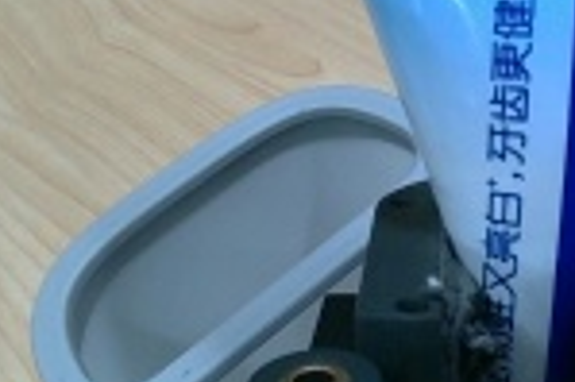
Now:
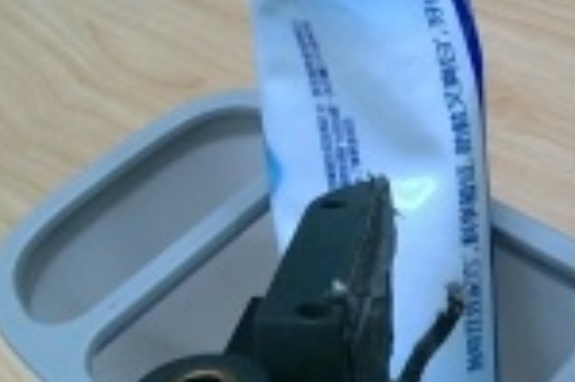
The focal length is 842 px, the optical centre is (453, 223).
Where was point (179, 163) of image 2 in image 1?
[257, 173]
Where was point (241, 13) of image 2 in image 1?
out of view
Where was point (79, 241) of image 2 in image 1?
[136, 266]
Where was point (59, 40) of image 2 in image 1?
out of view
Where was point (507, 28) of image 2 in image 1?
out of view
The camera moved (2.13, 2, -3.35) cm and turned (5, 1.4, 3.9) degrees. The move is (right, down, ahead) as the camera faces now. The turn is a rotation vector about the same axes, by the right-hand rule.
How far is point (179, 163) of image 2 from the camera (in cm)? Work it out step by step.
Same point in image 1: (257, 173)
Lens distortion: small
With the camera's turn undone = (257, 173) rotated by (-5, -1.4, -3.9) degrees = (235, 261)
Shift in y = 261 - 163 = 98 px
Pixels from centre = 261 - 223 = 38 px
Depth = (focal length × move down - pixels from centre × move ahead) / shift = (842 × 2 - 38 × (-3.35)) / 98 = (1684 - (-127.3)) / 98 = 1811.3 / 98 = 18.5 cm
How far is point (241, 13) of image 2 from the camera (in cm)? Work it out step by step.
Same point in image 1: out of view, so can't triangulate
Estimated depth ≈ 41.6 cm
